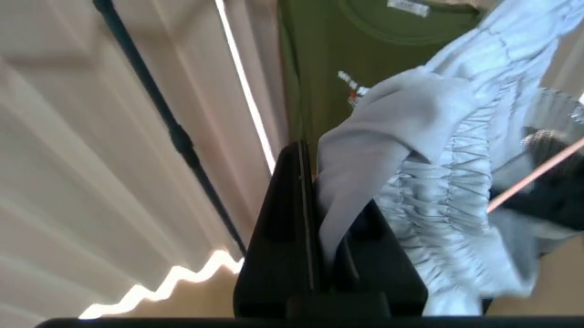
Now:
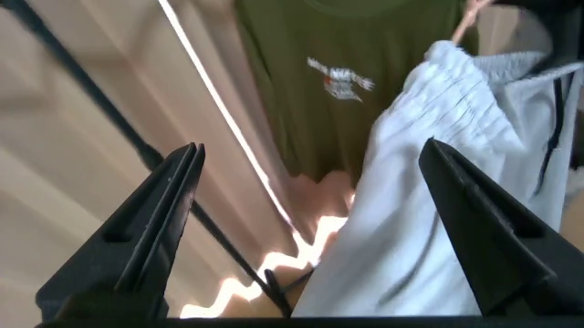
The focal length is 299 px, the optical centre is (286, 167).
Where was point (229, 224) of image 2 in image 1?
[231, 201]
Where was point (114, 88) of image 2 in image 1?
[153, 61]
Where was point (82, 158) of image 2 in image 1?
[112, 119]
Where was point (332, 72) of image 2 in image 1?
[361, 90]
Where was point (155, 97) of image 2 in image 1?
[188, 74]
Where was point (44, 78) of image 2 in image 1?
[92, 41]
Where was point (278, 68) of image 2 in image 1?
[309, 72]
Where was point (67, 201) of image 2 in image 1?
[91, 155]
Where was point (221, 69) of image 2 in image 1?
[255, 62]
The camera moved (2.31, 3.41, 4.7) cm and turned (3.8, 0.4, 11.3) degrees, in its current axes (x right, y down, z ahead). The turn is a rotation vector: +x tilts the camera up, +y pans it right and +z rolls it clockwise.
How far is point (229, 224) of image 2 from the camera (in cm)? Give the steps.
Match in image 1: (231, 201)
Lens distortion: small
Without the rotation = (231, 201) rotated by (-3.8, -0.4, -11.3) degrees = (238, 232)
Parallax in x = 238 − 229 = 9 px, too small to triangulate
Estimated depth ≈ 101.0 cm
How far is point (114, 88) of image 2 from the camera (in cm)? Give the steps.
Match in image 1: (153, 61)
Lens distortion: small
Without the rotation = (153, 61) rotated by (-3.8, -0.4, -11.3) degrees = (137, 110)
Parallax in x = 137 − 114 = 23 px
Pixels from centre = 137 − 286 = -149 px
Depth = (focal length × move right − pixels from centre × move ahead) / parallax = (299 × 2.31 − (-149) × 4.7) / 23 = (690.69 − (-700.3)) / 23 = 1390.99 / 23 = 60.5 cm
